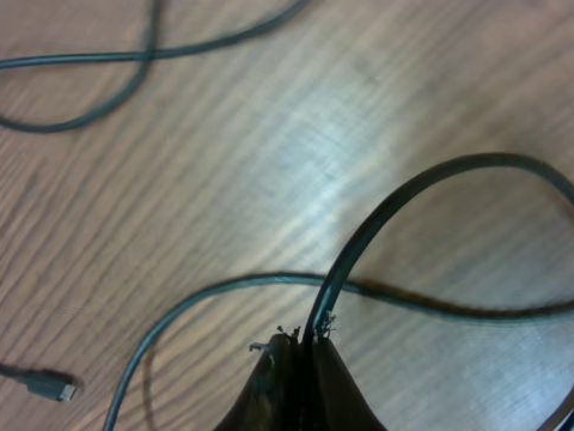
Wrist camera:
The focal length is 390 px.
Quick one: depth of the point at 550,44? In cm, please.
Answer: 15.3 centimeters
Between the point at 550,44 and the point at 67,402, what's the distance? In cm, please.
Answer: 32.0 centimeters
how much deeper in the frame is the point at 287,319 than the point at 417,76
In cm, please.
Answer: 3.2 centimeters
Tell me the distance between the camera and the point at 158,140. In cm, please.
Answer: 20.4 centimeters
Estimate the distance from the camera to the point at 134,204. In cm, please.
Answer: 21.3 centimeters
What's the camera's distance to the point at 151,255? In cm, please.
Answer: 21.5 centimeters
